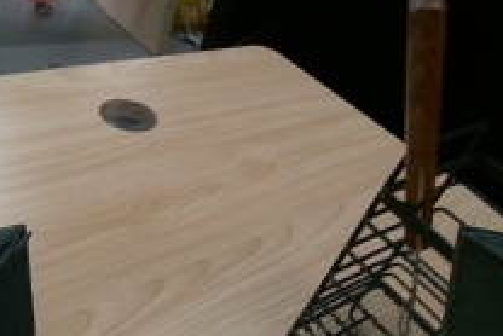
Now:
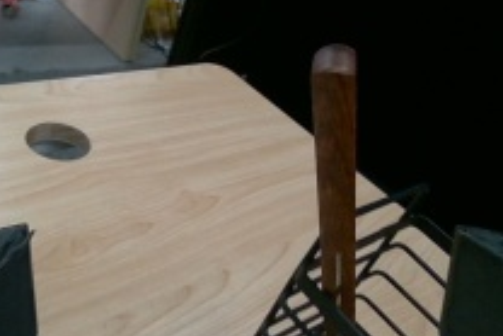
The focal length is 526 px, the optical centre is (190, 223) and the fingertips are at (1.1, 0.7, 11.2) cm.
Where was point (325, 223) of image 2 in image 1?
[412, 141]
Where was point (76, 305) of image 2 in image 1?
[160, 253]
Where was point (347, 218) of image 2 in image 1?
[432, 136]
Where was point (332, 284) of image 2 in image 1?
[414, 198]
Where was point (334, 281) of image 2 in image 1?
[417, 196]
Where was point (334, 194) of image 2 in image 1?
[423, 114]
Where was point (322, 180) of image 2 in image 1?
[413, 102]
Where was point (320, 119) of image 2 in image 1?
[413, 48]
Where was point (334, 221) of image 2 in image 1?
[421, 138]
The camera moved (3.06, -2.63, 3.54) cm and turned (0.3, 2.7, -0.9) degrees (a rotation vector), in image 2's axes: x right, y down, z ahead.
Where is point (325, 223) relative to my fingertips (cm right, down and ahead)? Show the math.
In image 1: (412, 141)
Lens distortion: small
Corrected for the turn = (412, 141) rotated by (-0.3, -2.7, 0.9) degrees = (384, 149)
Parallax in y = 149 - 223 = -74 px
Pixels from centre = 149 - 223 = -74 px
Depth = (focal length * move down - pixels from centre * move ahead) / parallax = (526 * (-2.63) - (-74) * 3.54) / (-74) = (-1383.38 - (-261.96)) / (-74) = -1121.42 / (-74) = 15.2 cm
Right of the camera = (x - centre x) * depth / focal length = (325 - 190) * 15.2 / 526 = 3.9 cm
Down from the camera = (y - centre y) * depth / focal length = (223 - 223) * 15.2 / 526 = 0.0 cm
Offset = (right, down, depth) - fingertips = (3.9, 0.0, 15.2) - (1.1, 0.7, 11.2) = (2.8, -0.7, 4.0) cm
Between the fingers? no
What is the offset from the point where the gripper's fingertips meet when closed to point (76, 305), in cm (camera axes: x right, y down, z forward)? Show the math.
In image 1: (160, 253)
Lens distortion: small
Corrected for the turn = (160, 253) rotated by (-0.3, -2.7, 0.9) degrees = (135, 255)
Parallax in x = 135 - 76 = 59 px
Pixels from centre = 135 - 190 = -55 px
Depth = (focal length * move right - pixels from centre * move ahead) / parallax = (526 * 3.06 - (-55) * 3.54) / 59 = (1609.56 - (-194.7)) / 59 = 1804.26 / 59 = 30.6 cm
Right of the camera = (x - centre x) * depth / focal length = (76 - 190) * 30.6 / 526 = -6.6 cm
Down from the camera = (y - centre y) * depth / focal length = (305 - 223) * 30.6 / 526 = 4.8 cm
Offset = (right, down, depth) - fingertips = (-6.6, 4.8, 30.6) - (1.1, 0.7, 11.2) = (-7.7, 4.1, 19.4) cm
Between the fingers? no
